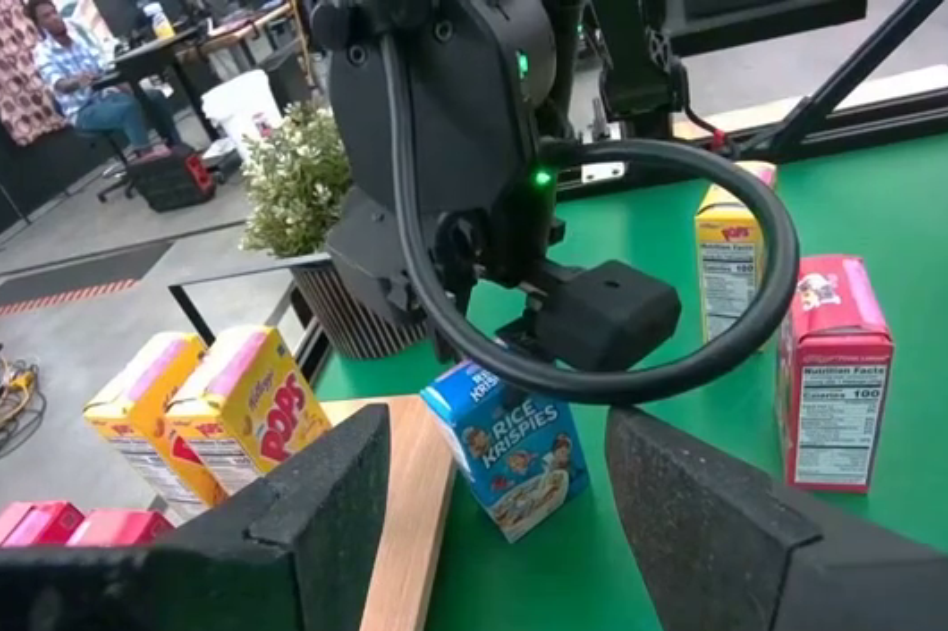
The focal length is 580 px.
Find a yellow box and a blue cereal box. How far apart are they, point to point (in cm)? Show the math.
Yellow box: at (245, 412), depth ≈ 33.1 cm
Blue cereal box: at (507, 426), depth ≈ 33.3 cm
Difference across the image ≈ 15.0 cm
Depth difference = 33.3 - 33.1 = 0.2 cm
Distance = √(difference across the image² + depth difference²) = √(15.0² + 0.2²) = 15.0 cm
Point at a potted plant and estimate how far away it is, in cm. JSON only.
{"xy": [296, 168], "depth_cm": 47.7}
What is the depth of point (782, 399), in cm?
35.0
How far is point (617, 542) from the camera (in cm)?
35.9
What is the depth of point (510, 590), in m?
0.356
